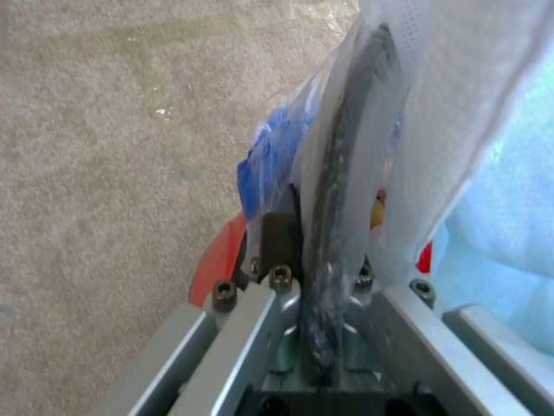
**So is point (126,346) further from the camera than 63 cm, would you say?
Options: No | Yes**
No

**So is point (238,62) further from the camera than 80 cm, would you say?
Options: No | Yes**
No

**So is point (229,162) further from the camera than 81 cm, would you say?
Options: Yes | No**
No

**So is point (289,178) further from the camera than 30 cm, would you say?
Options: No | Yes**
No

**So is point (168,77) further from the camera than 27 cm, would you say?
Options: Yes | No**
Yes

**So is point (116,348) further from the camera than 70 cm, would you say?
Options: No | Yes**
No

